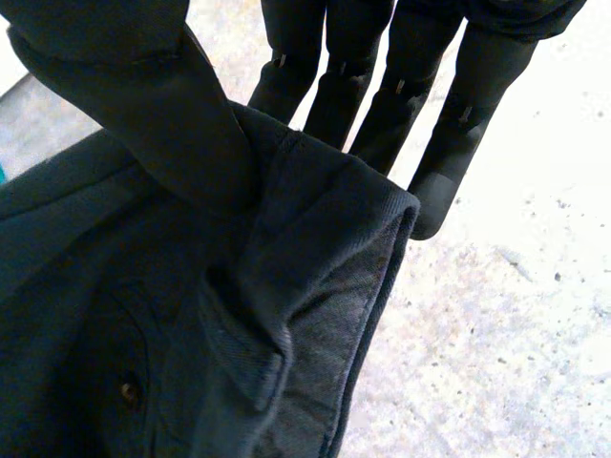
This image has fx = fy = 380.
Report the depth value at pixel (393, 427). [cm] 55.2 cm
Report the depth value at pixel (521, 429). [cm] 52.9 cm
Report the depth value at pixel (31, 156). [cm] 72.0 cm
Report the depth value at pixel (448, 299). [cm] 57.1 cm
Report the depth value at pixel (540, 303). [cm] 55.2 cm
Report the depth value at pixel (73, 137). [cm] 70.9 cm
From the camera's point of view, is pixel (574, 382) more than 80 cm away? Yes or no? no
